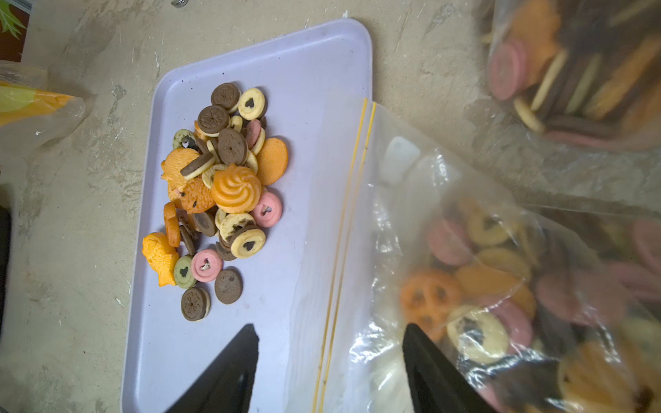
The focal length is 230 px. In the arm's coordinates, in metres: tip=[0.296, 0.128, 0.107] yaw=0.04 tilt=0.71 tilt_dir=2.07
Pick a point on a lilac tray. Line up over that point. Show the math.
Lilac tray: pixel (317, 61)
Where the gripper would land: (372, 294)
Error right in the image ~ -0.045 m
Error up in the image ~ 0.197 m
Image right, in the arm's axes = (cos(yaw), sin(yaw)) = (cos(0.04), sin(0.04)) = (0.999, 0.040)
Image up, in the arm's axes = (-sin(yaw), cos(yaw)) = (-0.040, 0.999)
Move = error right * image right + error up * image up = -0.045 * (0.999, 0.040) + 0.197 * (-0.040, 0.999) = (-0.053, 0.195) m
Goal = tip + move = (0.296, 0.128) + (-0.053, 0.195) = (0.243, 0.323) m
Length of the move = sqrt((-0.053)**2 + 0.195**2) = 0.202 m
Lined up already (within 0.02 m)? 0.202 >= 0.02, so no
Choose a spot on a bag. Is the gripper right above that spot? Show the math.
Bag: pixel (575, 63)
Where the gripper would land: (372, 294)
Error right in the image ~ 0.116 m
Error up in the image ~ 0.123 m
Image right, in the arm's axes = (cos(yaw), sin(yaw)) = (cos(0.04), sin(0.04)) = (0.999, 0.040)
Image up, in the arm's axes = (-sin(yaw), cos(yaw)) = (-0.040, 0.999)
Move = error right * image right + error up * image up = 0.116 * (0.999, 0.040) + 0.123 * (-0.040, 0.999) = (0.111, 0.128) m
Goal = tip + move = (0.296, 0.128) + (0.111, 0.128) = (0.407, 0.256) m
Length of the move = sqrt(0.111**2 + 0.128**2) = 0.169 m
Lined up (within 0.02 m)? 0.169 >= 0.02, so no
